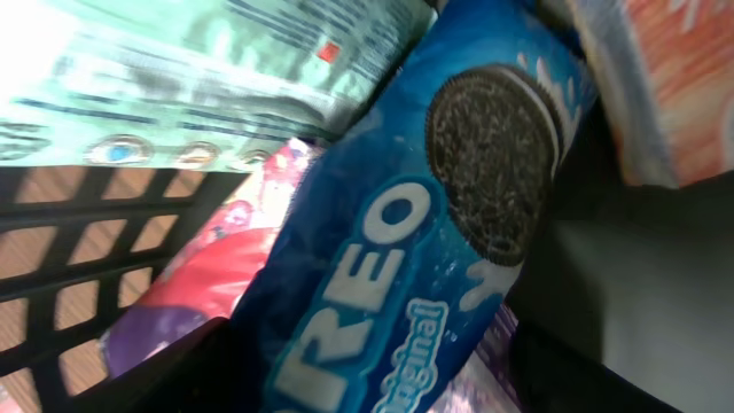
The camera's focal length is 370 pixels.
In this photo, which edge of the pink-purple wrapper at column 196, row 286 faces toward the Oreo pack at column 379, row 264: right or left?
right

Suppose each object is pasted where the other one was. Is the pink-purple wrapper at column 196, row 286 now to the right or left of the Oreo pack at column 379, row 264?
right

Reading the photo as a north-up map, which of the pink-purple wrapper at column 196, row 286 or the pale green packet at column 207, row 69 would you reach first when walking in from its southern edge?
the pink-purple wrapper

